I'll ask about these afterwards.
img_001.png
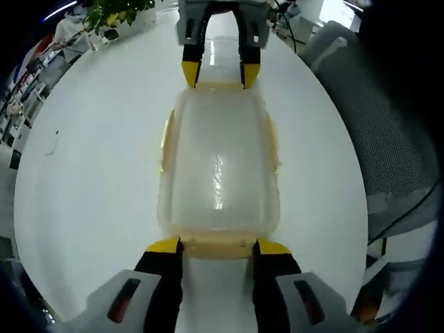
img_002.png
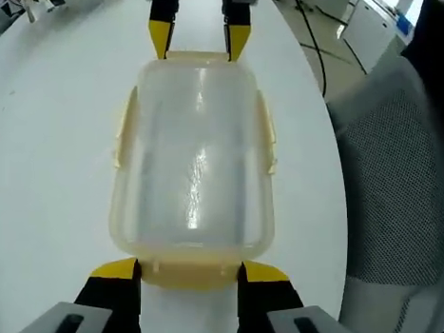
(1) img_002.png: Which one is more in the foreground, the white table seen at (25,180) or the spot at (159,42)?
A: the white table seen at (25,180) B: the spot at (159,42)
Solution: B
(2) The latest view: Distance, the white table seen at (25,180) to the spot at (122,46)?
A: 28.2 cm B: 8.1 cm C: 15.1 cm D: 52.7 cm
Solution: A
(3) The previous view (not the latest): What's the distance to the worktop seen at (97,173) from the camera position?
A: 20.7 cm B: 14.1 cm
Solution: B
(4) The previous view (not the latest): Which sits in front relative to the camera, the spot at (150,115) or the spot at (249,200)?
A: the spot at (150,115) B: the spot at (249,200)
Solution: B
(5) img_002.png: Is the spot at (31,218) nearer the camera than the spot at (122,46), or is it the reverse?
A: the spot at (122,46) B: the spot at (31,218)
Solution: B
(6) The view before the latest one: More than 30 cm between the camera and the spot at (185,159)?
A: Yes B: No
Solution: B
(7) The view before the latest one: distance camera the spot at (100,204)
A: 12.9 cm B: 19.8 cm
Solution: A
